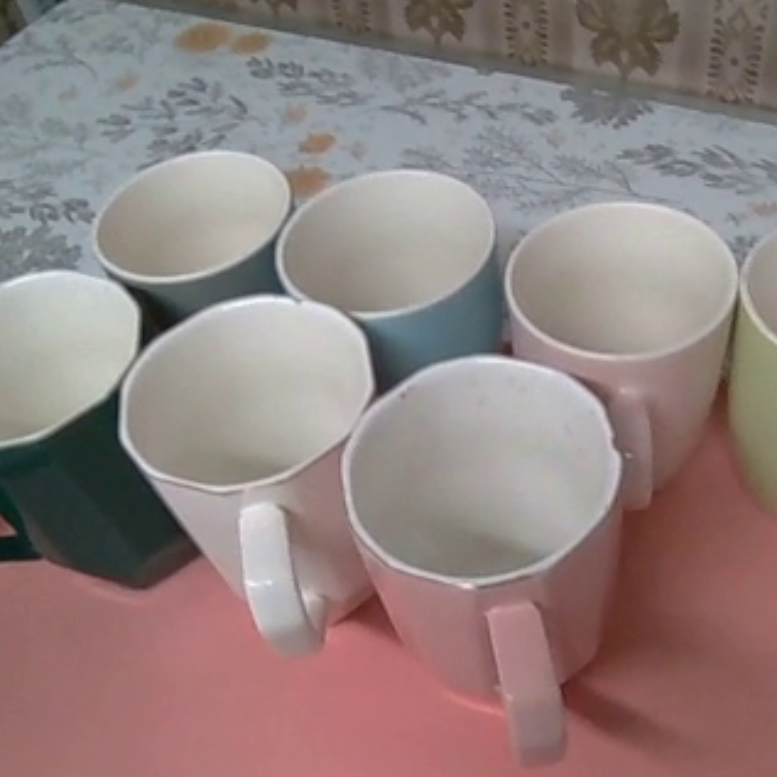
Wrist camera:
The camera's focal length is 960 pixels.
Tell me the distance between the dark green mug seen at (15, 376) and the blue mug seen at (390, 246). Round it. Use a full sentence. A straight line from the dark green mug seen at (15, 376) to the blue mug seen at (390, 246) would be 6in long.
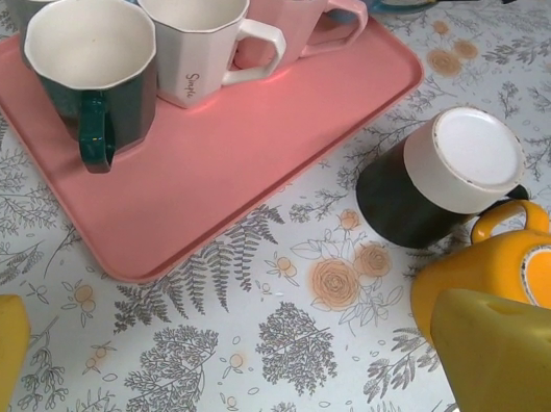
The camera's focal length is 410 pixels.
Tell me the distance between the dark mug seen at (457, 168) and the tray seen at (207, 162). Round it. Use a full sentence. A straight line from the dark mug seen at (457, 168) to the tray seen at (207, 162) would be 7in long.
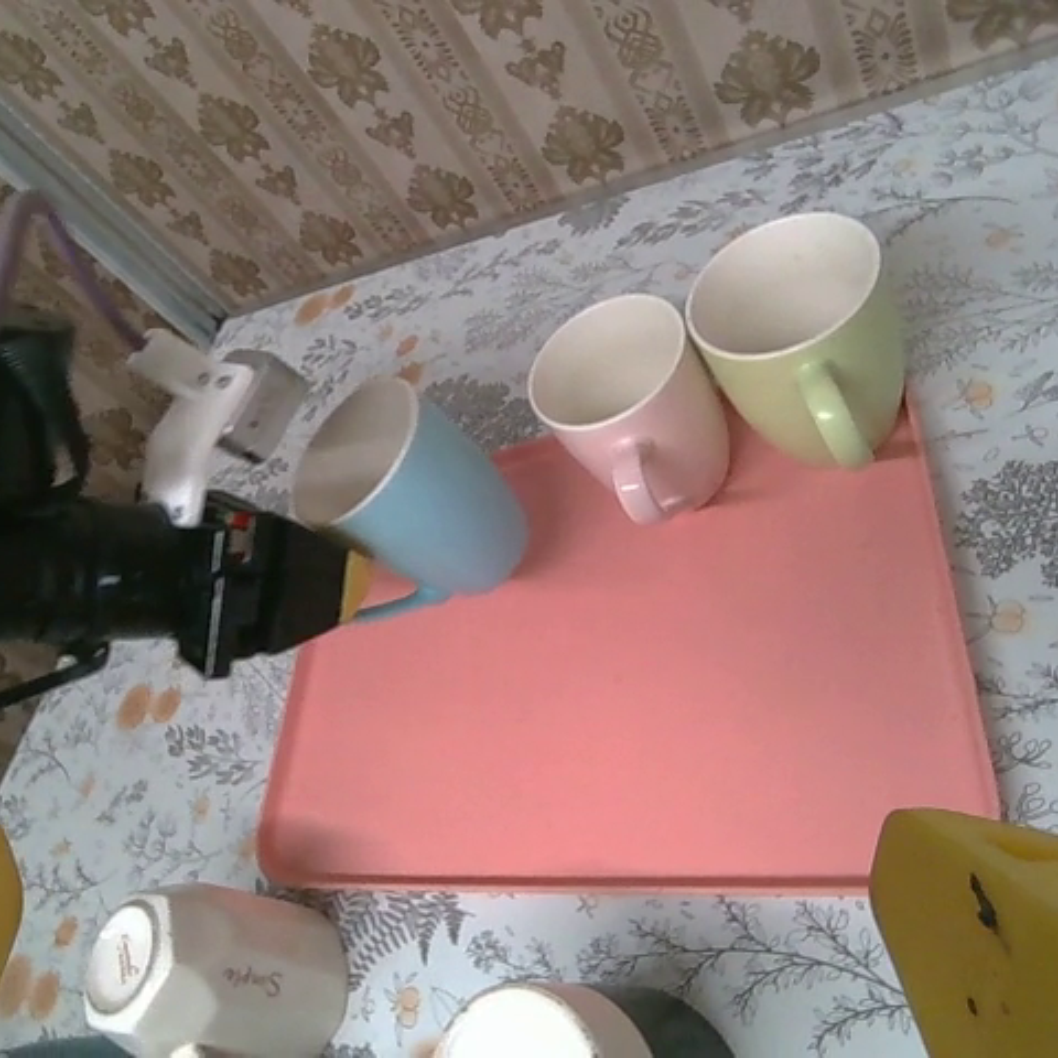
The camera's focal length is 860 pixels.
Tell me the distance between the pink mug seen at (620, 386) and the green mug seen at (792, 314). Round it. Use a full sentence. A straight line from the pink mug seen at (620, 386) to the green mug seen at (792, 314) would be 3in long.
